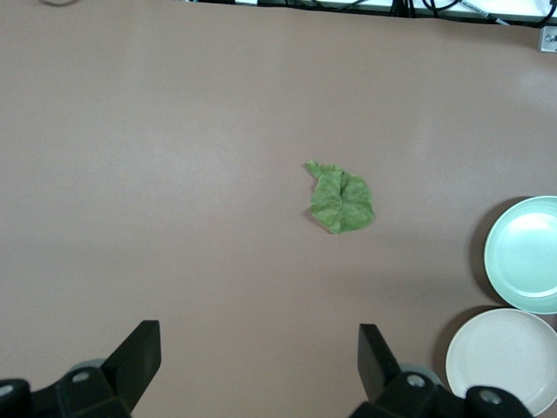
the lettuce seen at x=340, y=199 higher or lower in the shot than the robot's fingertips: higher
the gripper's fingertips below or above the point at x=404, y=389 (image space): above
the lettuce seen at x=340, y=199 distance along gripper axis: 42.1 cm
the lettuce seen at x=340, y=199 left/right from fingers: right: 11.2 cm
